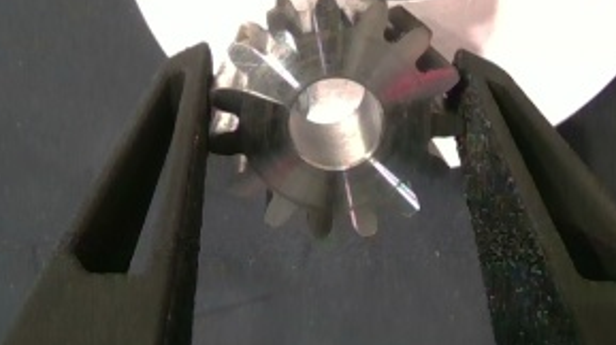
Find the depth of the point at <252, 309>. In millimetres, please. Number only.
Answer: 200
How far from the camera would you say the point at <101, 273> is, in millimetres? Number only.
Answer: 83
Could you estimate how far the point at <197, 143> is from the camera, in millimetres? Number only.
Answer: 97
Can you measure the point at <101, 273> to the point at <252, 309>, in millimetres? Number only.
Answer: 120
